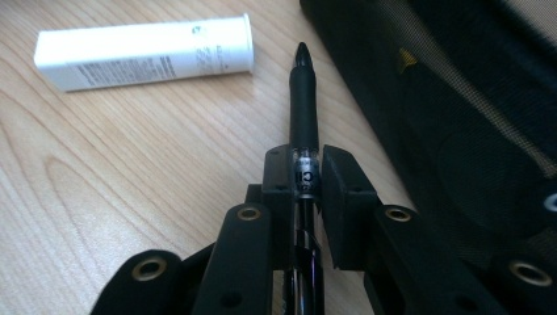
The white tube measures 2.6 cm across.
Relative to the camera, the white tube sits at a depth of 12.0 cm.
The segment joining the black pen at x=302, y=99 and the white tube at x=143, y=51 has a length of 7.0 cm.
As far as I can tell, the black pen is 11.3 cm from the camera.
